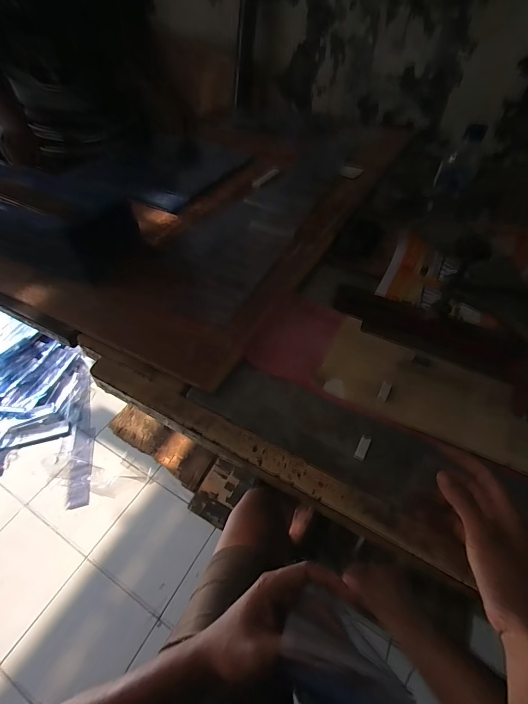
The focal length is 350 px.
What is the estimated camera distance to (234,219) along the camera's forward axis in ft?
2.61

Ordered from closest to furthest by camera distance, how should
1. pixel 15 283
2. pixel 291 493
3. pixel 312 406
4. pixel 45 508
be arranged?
pixel 291 493 → pixel 312 406 → pixel 15 283 → pixel 45 508

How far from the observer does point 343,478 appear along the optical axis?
424 mm

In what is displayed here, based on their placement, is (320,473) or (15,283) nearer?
(320,473)

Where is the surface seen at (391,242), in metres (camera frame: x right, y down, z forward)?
(0.260, -0.224, 0.724)

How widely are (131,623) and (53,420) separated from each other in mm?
833

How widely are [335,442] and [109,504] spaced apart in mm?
1129

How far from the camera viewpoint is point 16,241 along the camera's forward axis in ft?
2.28

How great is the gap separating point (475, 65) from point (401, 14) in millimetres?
336

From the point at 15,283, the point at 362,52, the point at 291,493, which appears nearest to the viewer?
the point at 291,493

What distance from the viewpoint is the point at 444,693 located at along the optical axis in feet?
1.93

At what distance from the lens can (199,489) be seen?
51.04 inches

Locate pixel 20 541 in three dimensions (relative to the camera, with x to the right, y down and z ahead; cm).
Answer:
(-81.3, 63.0, 117.1)

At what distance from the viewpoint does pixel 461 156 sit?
63.3 cm

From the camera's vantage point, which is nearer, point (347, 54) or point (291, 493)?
point (291, 493)

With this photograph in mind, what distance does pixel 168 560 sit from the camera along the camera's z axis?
1.14 m

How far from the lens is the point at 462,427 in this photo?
470 millimetres

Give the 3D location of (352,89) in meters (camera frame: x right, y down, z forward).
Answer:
(0.392, -1.160, 1.549)

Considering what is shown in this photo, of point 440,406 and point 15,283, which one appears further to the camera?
point 15,283

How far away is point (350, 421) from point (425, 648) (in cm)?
48.4

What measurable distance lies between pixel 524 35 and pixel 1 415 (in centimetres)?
238.4

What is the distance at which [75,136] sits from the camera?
3.351 ft

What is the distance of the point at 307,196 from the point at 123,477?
1.16 meters
